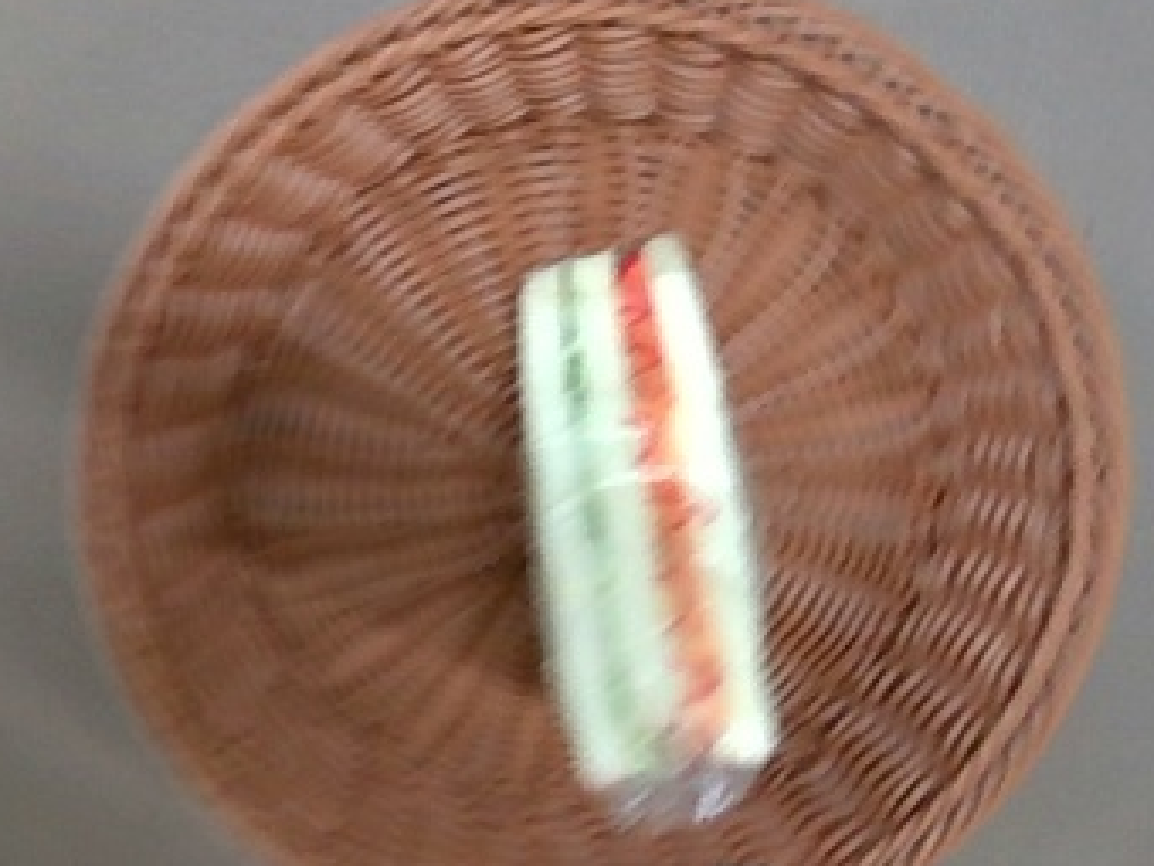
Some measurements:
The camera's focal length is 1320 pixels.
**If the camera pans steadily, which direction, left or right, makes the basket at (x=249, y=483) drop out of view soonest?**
Right

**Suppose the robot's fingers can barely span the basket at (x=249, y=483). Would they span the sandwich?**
Yes

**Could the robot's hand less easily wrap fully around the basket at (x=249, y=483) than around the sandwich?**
Yes

